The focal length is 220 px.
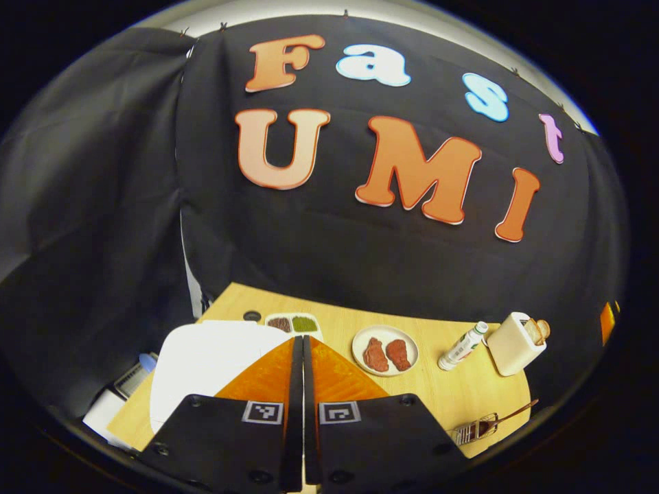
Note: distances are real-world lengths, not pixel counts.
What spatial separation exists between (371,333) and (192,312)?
1.010 m

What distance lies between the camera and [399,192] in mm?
597

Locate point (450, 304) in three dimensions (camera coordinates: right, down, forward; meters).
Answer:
(0.436, 0.224, 0.671)

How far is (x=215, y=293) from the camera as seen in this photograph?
0.973 metres

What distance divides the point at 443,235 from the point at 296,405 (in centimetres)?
65.4

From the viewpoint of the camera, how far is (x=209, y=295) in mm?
980

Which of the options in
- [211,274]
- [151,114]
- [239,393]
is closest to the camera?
[239,393]

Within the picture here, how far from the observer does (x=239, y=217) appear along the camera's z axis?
77.7cm

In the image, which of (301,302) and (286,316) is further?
(301,302)

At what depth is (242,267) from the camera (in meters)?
0.880

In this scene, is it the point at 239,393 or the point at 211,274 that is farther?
the point at 211,274

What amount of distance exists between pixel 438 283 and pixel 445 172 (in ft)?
1.296

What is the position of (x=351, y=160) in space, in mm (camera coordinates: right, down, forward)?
(71, -282, 591)

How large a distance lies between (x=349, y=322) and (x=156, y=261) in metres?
0.809

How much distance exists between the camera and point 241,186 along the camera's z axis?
2.352 feet

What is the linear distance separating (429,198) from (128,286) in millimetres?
1086

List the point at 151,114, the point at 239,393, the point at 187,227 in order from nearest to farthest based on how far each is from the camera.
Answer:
1. the point at 239,393
2. the point at 151,114
3. the point at 187,227

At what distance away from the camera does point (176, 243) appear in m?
0.813

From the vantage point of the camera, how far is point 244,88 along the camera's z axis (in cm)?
53.4

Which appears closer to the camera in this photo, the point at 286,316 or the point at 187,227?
the point at 286,316

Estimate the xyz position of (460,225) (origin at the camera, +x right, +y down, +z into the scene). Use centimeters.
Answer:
(40.0, -7.4, 57.6)

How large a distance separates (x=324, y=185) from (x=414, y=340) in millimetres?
622

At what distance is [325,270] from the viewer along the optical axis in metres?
0.758
